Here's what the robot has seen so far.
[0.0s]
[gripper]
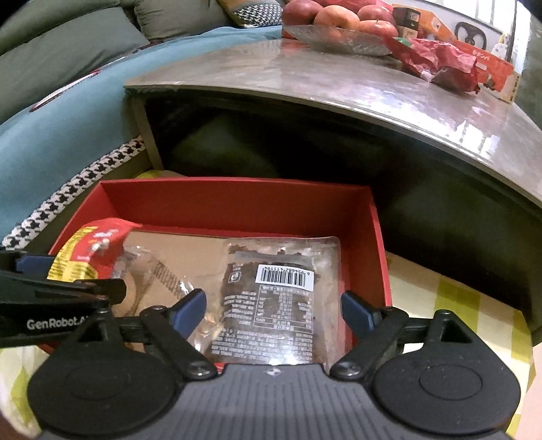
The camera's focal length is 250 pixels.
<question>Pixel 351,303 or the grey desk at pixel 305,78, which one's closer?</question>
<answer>Pixel 351,303</answer>
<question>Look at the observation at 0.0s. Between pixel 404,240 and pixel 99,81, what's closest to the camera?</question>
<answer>Pixel 404,240</answer>
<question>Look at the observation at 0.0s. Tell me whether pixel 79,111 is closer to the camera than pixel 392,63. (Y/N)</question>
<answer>Y</answer>
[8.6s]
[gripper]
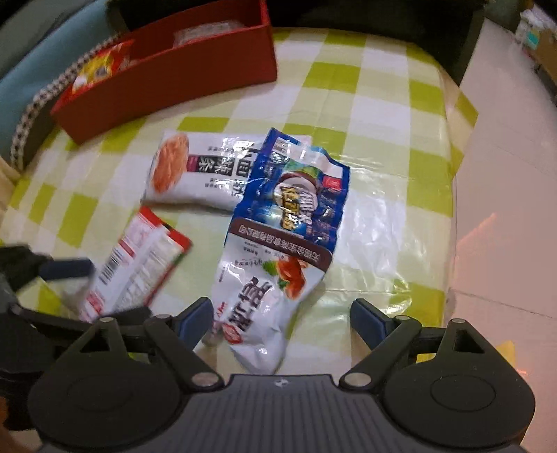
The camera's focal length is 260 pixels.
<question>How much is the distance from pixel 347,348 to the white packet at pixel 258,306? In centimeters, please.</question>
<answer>6 centimetres</answer>
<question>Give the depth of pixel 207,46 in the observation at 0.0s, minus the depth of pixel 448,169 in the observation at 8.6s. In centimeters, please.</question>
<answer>21 centimetres</answer>
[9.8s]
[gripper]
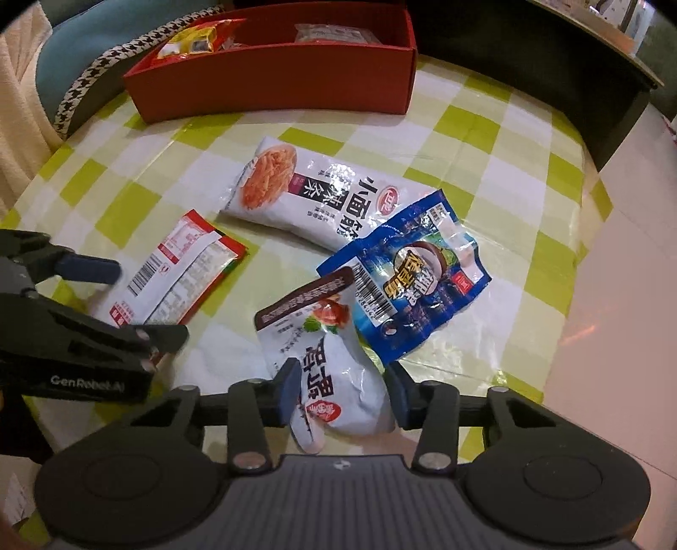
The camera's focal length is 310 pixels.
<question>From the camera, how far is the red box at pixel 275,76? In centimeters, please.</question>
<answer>22 centimetres</answer>
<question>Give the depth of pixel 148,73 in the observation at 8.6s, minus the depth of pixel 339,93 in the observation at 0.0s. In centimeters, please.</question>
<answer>3 centimetres</answer>
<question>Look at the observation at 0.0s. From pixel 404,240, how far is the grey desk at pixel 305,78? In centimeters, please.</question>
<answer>18 centimetres</answer>
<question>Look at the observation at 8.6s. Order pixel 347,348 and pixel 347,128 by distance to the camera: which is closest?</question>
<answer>Pixel 347,348</answer>
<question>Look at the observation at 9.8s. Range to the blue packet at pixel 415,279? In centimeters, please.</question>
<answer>17 centimetres</answer>
